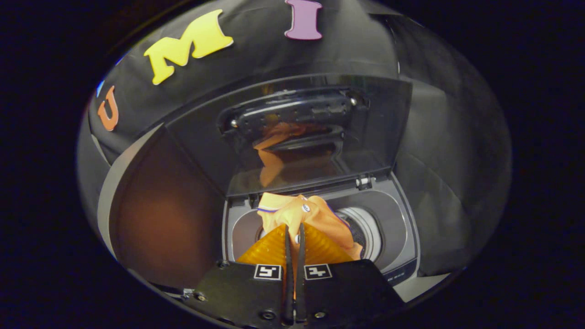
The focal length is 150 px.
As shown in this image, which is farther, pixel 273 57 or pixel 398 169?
pixel 398 169

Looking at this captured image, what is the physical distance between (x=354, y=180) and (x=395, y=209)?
0.114 m

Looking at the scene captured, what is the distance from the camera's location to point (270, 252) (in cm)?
8.3

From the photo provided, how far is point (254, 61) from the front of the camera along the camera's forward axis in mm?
374

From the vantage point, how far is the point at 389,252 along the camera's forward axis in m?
0.174

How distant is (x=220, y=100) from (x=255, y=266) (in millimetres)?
201

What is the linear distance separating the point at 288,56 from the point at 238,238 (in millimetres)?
641

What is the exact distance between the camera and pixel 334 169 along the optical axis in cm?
27.6

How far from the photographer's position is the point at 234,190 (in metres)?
0.296

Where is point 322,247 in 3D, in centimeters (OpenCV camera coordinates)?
(1.9, 6.7, 8.9)

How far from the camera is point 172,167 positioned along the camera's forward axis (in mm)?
202

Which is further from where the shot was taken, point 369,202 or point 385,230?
point 369,202

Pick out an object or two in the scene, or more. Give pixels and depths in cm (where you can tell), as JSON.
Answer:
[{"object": "washing machine", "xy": [402, 237], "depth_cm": 18.6}, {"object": "orange clothes", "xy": [297, 214]}]

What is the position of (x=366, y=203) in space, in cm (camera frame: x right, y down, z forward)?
(14.0, 8.4, 26.2)

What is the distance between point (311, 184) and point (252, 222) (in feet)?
0.469

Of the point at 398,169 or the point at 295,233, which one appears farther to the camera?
the point at 398,169

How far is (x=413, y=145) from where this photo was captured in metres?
0.474

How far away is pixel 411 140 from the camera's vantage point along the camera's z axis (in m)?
0.478
